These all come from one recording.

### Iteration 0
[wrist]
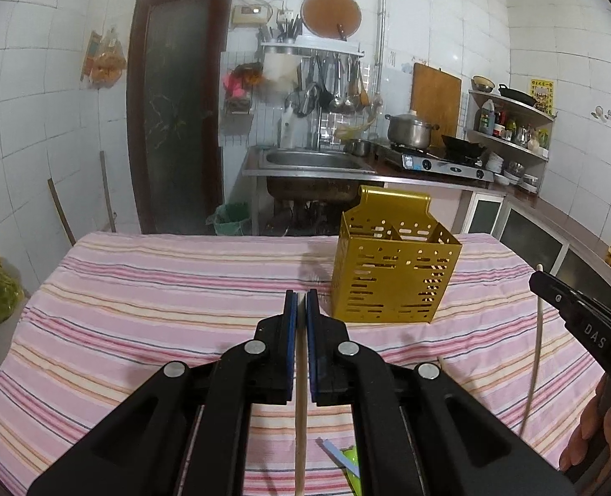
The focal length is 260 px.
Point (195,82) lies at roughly 120 cm from the camera.
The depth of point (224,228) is 129 cm.

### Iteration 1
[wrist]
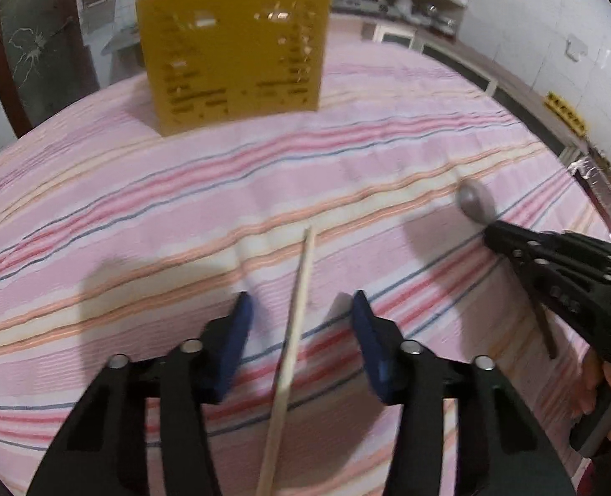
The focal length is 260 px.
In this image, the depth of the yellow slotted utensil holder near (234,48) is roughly 15 cm.
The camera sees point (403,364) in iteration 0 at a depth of 27 cm.
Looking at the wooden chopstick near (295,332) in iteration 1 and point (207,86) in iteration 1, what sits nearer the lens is the wooden chopstick near (295,332) in iteration 1.
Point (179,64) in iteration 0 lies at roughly 112 cm from the camera.
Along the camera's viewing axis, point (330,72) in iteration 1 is 27 cm out.
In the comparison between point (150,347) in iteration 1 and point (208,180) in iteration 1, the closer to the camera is point (150,347) in iteration 1.
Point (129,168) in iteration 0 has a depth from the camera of 138 cm.
